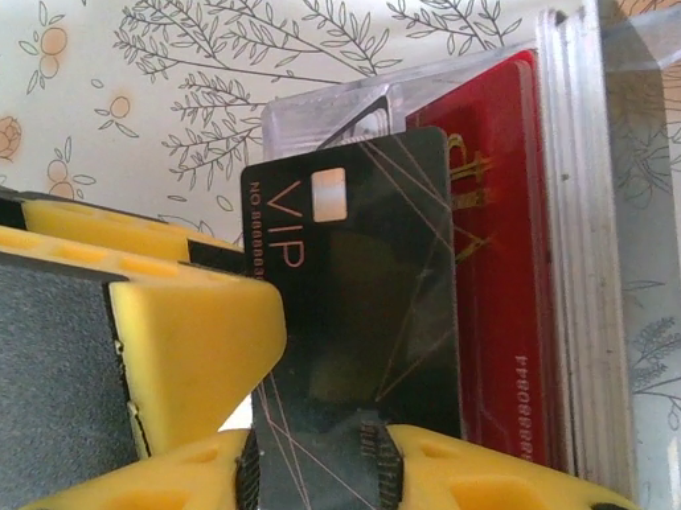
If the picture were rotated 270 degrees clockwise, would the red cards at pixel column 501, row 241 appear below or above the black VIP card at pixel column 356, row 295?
above
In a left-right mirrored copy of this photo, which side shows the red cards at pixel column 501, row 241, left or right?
left
